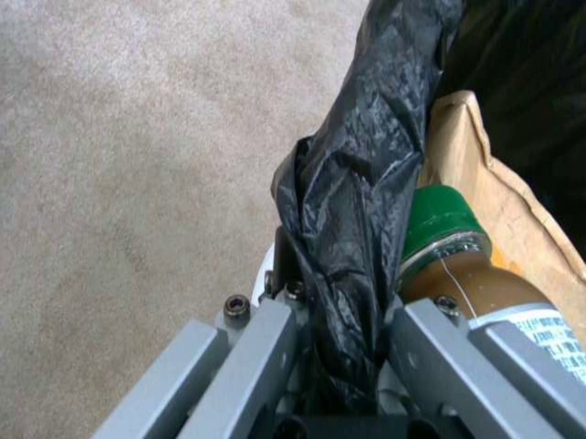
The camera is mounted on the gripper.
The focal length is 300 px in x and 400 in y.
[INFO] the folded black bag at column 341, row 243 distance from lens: 9.2 cm
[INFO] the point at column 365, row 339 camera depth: 9.0 cm
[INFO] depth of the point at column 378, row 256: 9.2 cm
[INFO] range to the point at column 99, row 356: 40.1 cm
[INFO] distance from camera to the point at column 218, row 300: 48.9 cm
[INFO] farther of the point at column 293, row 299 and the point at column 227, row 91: the point at column 227, row 91
